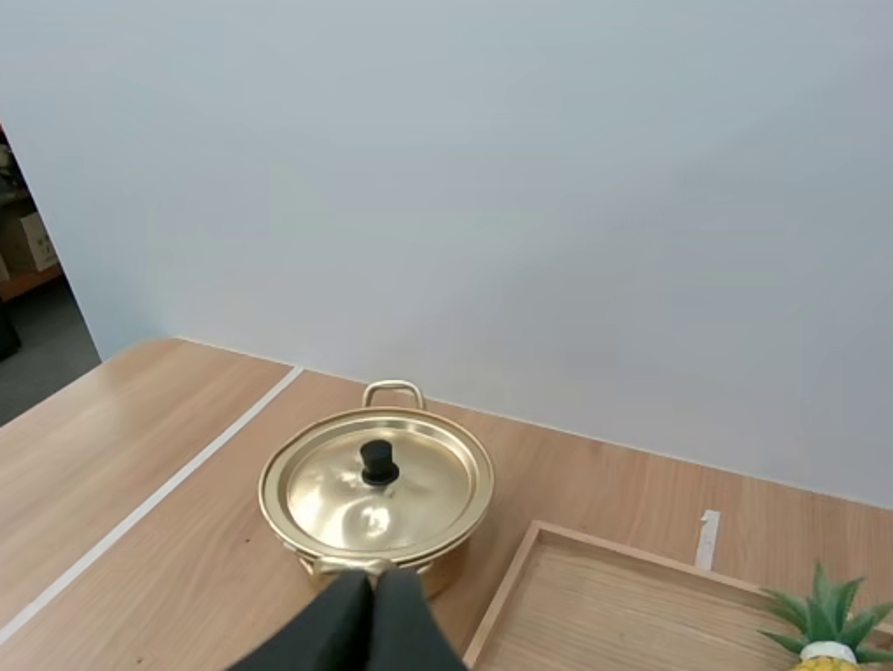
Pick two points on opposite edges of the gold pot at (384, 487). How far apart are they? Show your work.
Real size ~ 16.3 cm
Opposite edges: (321, 423), (454, 576)
Apparent size = sqrt((454 - 321)**2 + (576 - 423)**2) = 203 px
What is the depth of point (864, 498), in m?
0.570
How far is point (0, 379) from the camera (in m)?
2.089
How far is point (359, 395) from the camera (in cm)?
71.5
